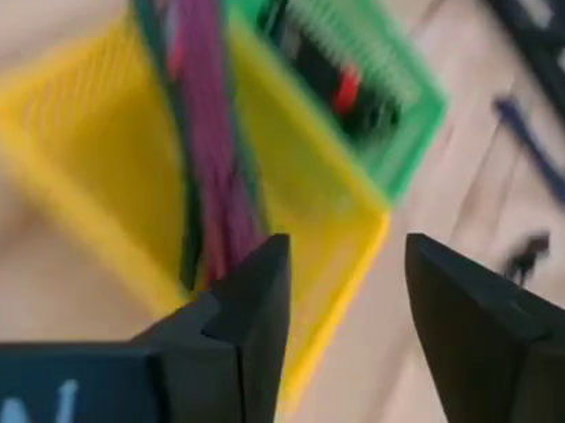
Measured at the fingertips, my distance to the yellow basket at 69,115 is 14.6cm.
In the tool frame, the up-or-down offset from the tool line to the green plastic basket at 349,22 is 5.2cm up.
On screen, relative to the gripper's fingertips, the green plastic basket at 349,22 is higher.
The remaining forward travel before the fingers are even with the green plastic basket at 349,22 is 21.9cm.
